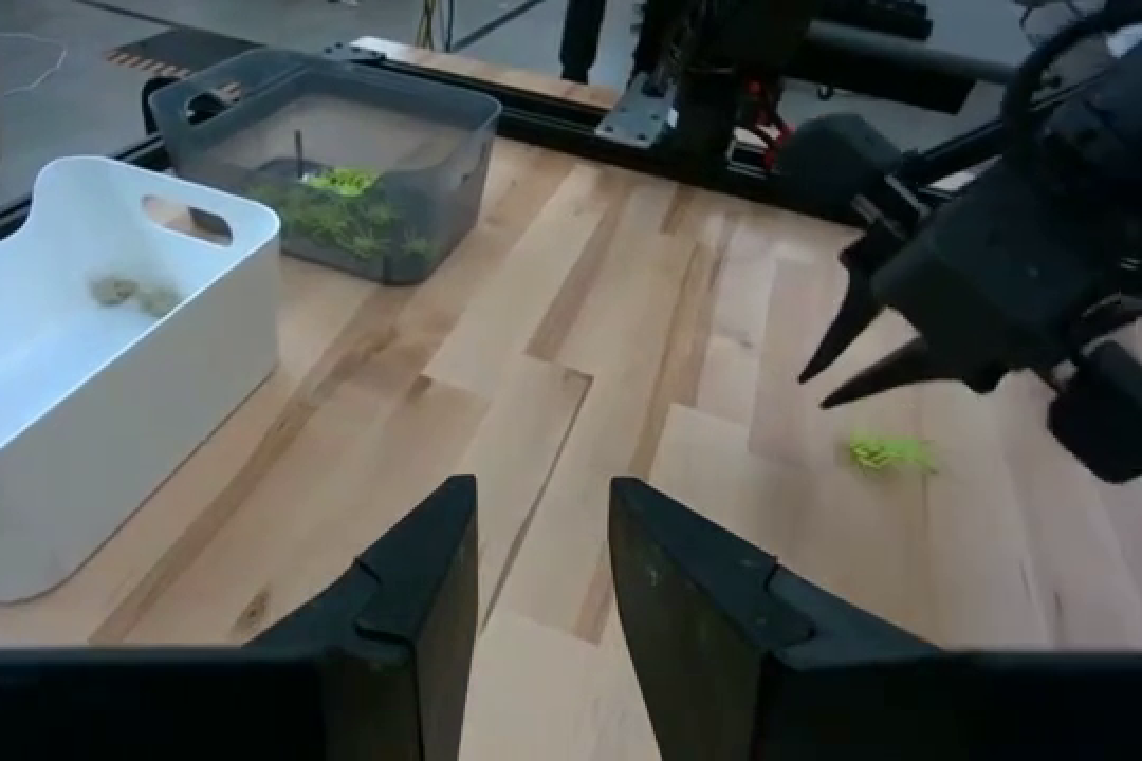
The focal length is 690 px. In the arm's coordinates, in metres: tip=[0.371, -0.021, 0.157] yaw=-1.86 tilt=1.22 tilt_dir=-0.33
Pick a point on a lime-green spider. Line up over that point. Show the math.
Lime-green spider: pixel (880, 453)
Spot straight below the gripper: below the picture
Offset right in the picture ≈ 0.217 m
Offset up in the picture ≈ 0.181 m
Picture right, in the arm's axes = (cos(yaw), sin(yaw)) = (cos(-1.86), sin(-1.86)) = (-0.285, -0.958)
Picture up, in the arm's axes = (-sin(yaw), cos(yaw)) = (0.958, -0.285)
Move = offset right × picture right + offset up × picture up = 0.217 × (-0.285, -0.958) + 0.181 × (0.958, -0.285) = (0.112, -0.259) m
Goal = tip + move = (0.371, -0.021) + (0.112, -0.259) = (0.483, -0.280) m
Distance to move = √(0.112² + (-0.259)²) = 0.282 m
Lined up already (within 0.02 m)? 0.282 ≥ 0.02, so no
